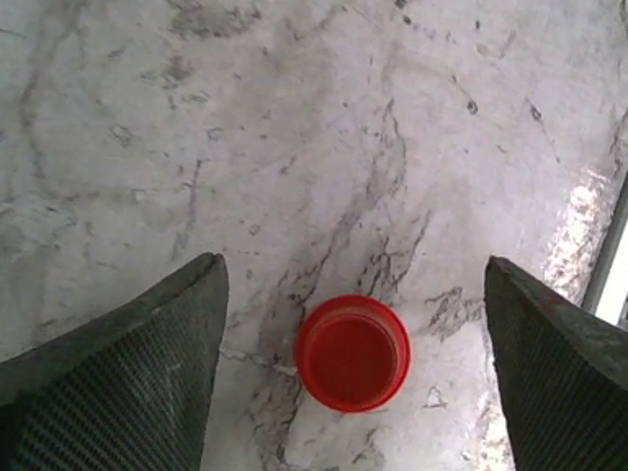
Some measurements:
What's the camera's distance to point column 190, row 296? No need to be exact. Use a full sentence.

From the viewpoint of this photo, point column 190, row 296 is 123 mm away.

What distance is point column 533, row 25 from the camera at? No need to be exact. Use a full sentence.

In this image, the depth of point column 533, row 25 is roughly 224 mm.

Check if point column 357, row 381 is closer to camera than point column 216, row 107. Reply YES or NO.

YES

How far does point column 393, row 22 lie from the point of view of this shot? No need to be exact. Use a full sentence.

The camera depth at point column 393, row 22 is 225 mm.

